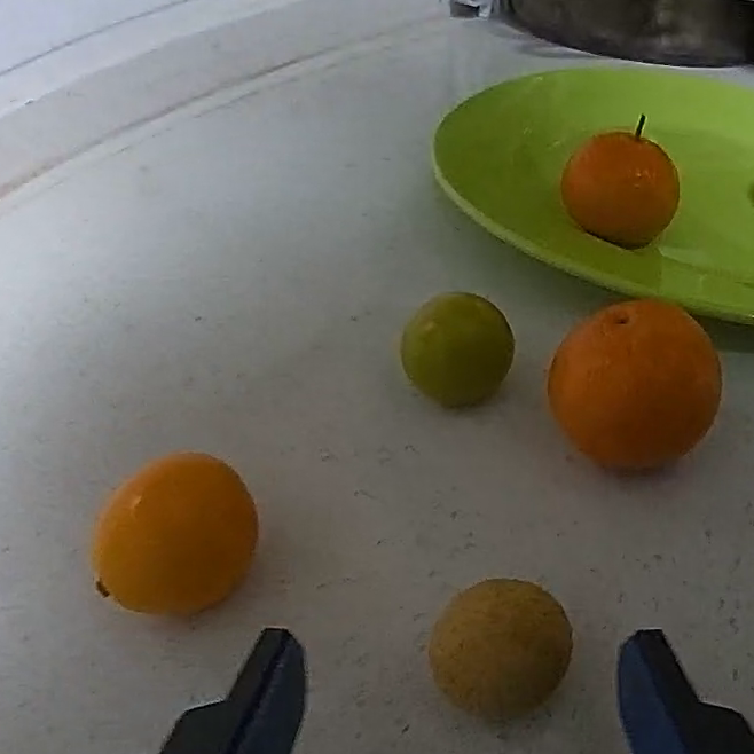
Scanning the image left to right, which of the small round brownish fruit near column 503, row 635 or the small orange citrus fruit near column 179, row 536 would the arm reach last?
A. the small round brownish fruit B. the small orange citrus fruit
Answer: A.
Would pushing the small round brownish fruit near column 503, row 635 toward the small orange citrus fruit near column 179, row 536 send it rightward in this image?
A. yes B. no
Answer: B.
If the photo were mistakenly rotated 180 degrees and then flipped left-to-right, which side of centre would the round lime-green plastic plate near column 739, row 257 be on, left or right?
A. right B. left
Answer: A.
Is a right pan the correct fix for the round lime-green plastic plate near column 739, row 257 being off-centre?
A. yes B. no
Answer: A.
